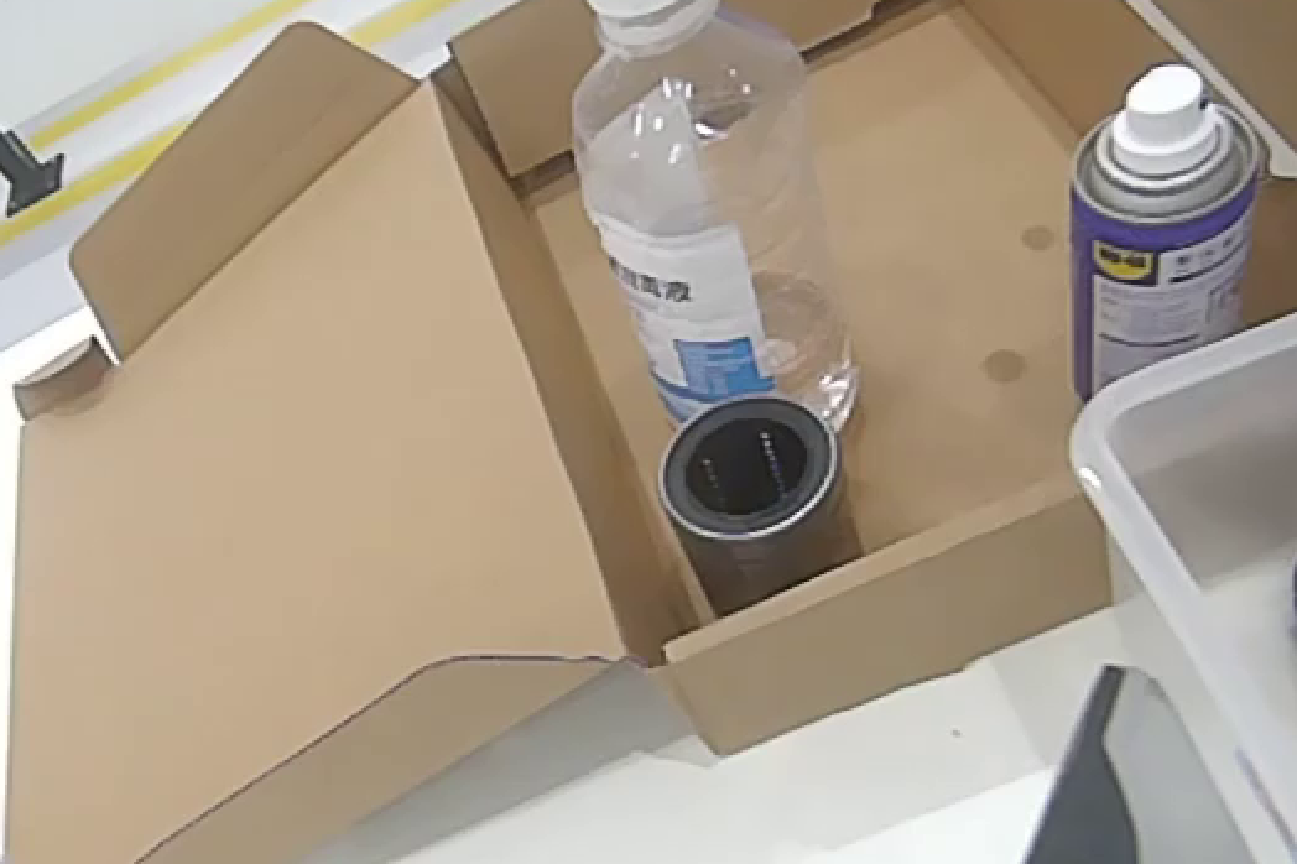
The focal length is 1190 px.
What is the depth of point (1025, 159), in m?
0.434
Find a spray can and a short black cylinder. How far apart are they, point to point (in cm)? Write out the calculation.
Spray can: at (1164, 179), depth ≈ 28.8 cm
Short black cylinder: at (790, 516), depth ≈ 31.7 cm
Difference in the image plane ≈ 11.9 cm
Depth difference = 31.7 − 28.8 = 2.9 cm
Distance = √(difference in the image plane² + depth difference²) = √(11.9² + 2.9²) = 12.2 cm
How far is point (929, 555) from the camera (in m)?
0.302
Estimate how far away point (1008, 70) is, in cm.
45.9
